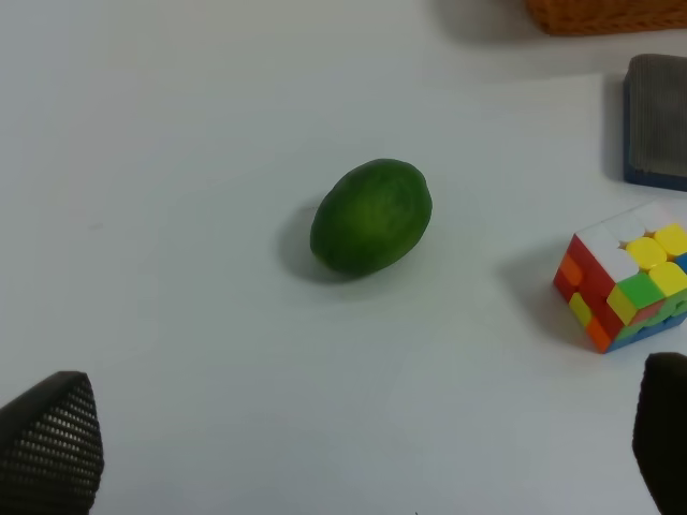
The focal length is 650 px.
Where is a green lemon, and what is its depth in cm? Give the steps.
Location: (373, 215)
Endpoints: (330, 268), (415, 168)
Apparent size = sqrt((415 - 330)**2 + (268 - 168)**2) = 131 px
Actual size ~ 6.8 cm
Distance = focal length * actual size / apparent size = 650 * 6.8 / 131 = 33.7 cm
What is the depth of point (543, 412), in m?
0.313
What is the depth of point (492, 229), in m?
0.373
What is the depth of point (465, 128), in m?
0.417
